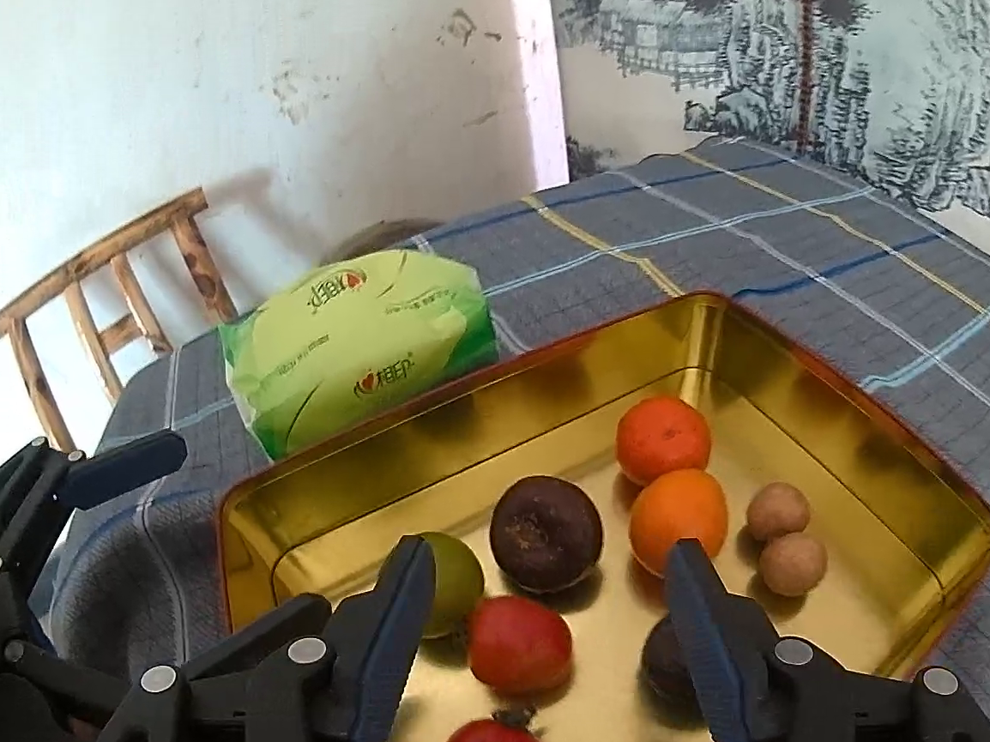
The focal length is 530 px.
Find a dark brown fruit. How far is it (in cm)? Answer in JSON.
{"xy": [546, 527], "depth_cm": 17.9}
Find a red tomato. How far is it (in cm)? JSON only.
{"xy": [518, 639], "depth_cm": 15.0}
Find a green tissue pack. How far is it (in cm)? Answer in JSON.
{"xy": [365, 334], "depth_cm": 23.2}
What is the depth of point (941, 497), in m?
0.156
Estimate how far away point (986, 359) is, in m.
0.262
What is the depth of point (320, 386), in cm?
21.8
